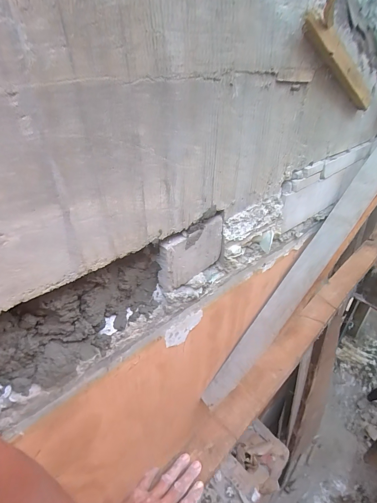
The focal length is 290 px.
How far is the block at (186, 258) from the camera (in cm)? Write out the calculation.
Endpoints: (220, 214), (164, 291)
Physical size ≈ 32.8 cm
Size in the image = √((220 − 164)² + (291 − 214)²) = 95 px
Distance = focal length × physical size ÷ size in the image = 290 × 32.8 ÷ 95 = 100.1 cm
